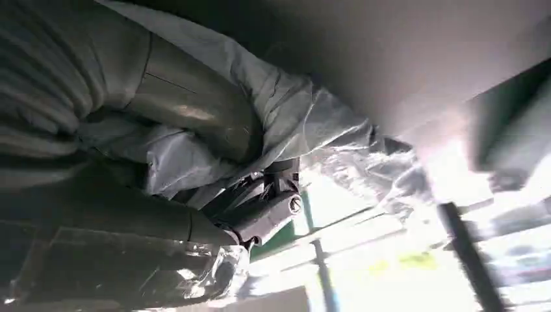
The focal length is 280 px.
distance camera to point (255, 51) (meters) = 0.153
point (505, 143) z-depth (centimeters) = 32.9
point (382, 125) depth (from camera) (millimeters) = 238
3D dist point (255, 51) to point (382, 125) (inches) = 5.3
